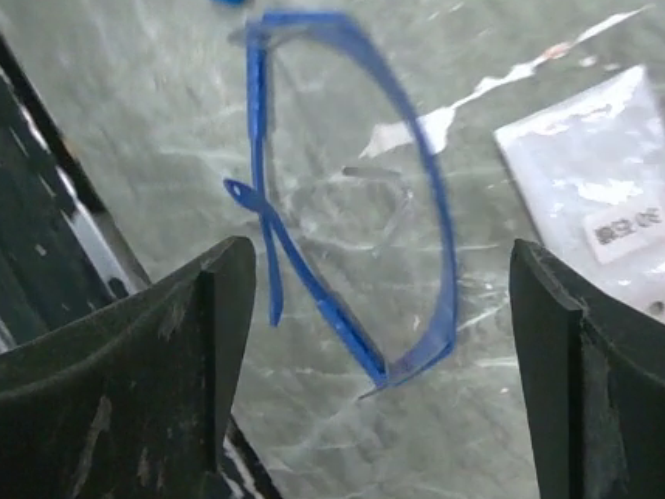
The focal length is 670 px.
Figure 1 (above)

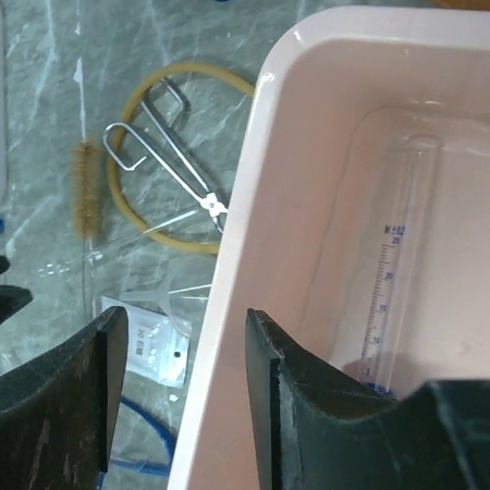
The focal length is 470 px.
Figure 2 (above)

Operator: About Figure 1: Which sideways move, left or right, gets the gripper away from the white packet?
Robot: left
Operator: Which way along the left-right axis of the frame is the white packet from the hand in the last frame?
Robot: left
